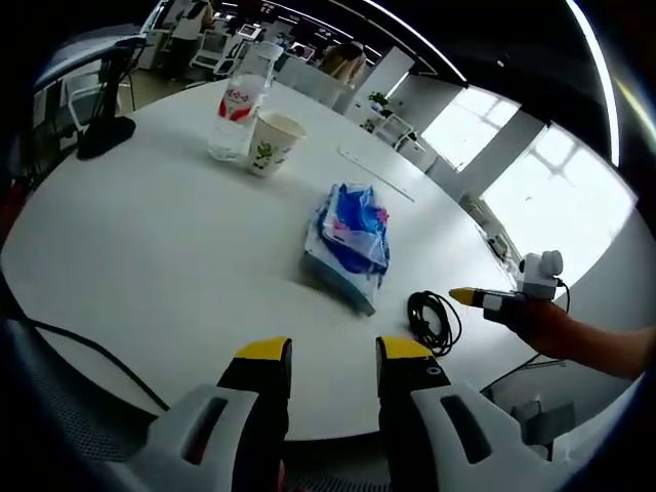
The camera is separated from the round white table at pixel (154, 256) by 0.138 m.
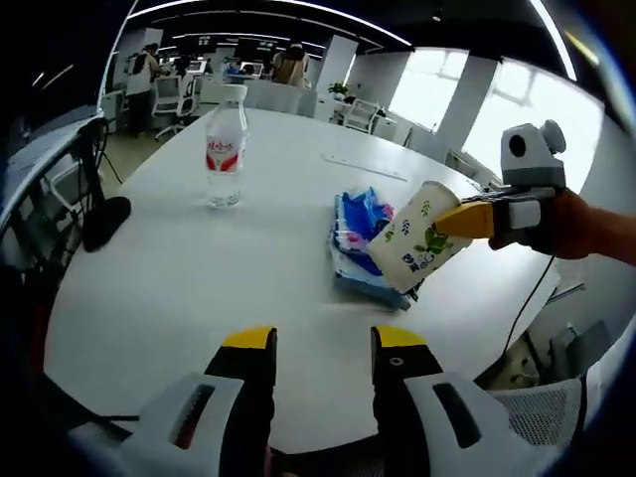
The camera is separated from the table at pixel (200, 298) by 0.176 m.
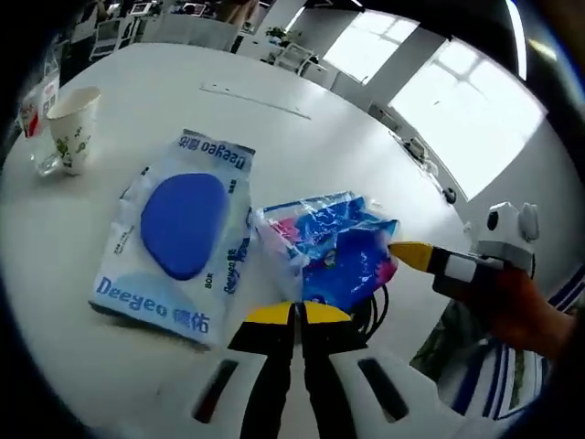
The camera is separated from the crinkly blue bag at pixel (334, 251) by 0.154 m.
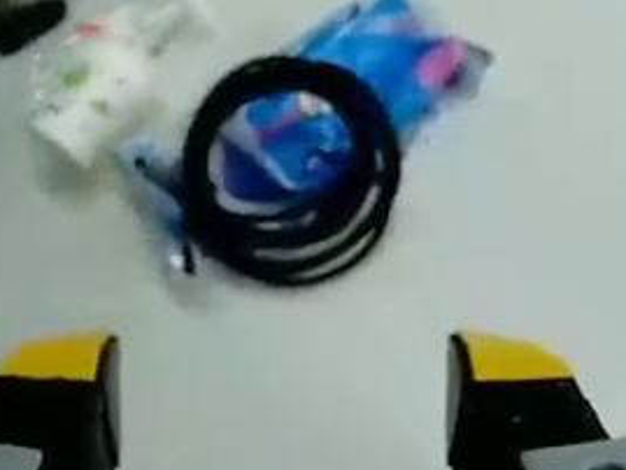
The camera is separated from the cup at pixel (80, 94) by 0.267 m.
